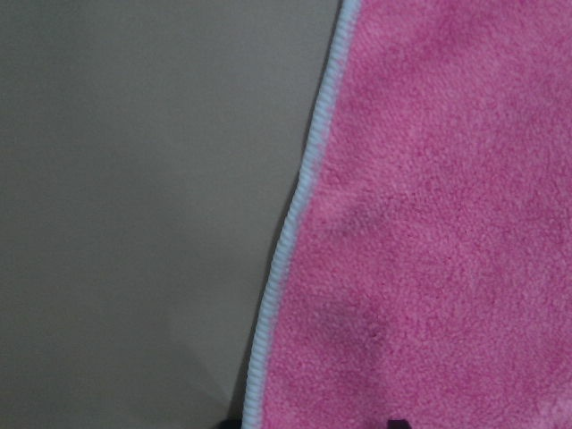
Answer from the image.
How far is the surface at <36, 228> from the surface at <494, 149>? approx 167 mm
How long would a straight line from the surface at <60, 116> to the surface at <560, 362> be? It's about 211 mm.
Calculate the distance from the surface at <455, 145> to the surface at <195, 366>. approx 126 mm
